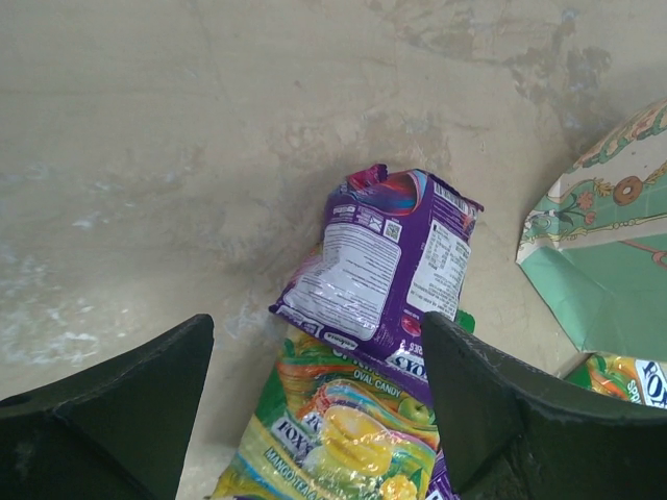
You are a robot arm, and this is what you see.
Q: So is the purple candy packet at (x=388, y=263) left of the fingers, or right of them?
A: right
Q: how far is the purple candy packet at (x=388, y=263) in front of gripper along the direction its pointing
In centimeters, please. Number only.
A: 8.1
